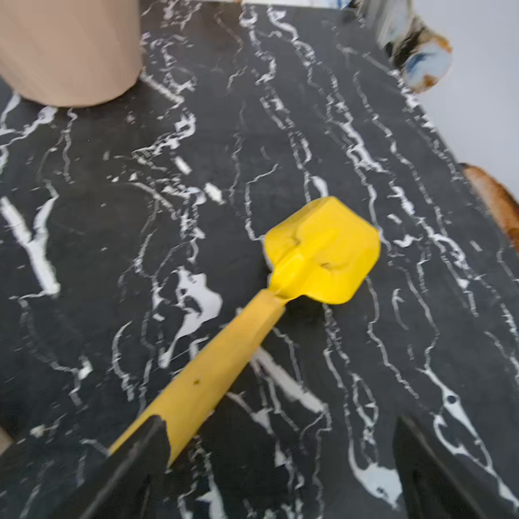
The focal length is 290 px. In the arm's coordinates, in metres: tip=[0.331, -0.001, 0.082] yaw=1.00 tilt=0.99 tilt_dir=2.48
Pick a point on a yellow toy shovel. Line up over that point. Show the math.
Yellow toy shovel: at (321, 247)
Spot straight below the gripper: (266, 434)
Error right in the image ≈ 0.029 m
Error up in the image ≈ 0.095 m
Image right, in the arm's axes = (cos(yaw), sin(yaw)) = (cos(1.00), sin(1.00)) = (0.540, 0.841)
Image up, in the arm's axes = (-sin(yaw), cos(yaw)) = (-0.841, 0.540)
Move = error right · image right + error up · image up = 0.029 · (0.540, 0.841) + 0.095 · (-0.841, 0.540) = (-0.064, 0.076) m
New position = tip + move = (0.331, -0.001) + (-0.064, 0.076) = (0.267, 0.075) m
Distance to move = √((-0.064)² + 0.076²) = 0.099 m
Lined up to begin with (within 0.02 m)? 0.099 ≥ 0.02, so no
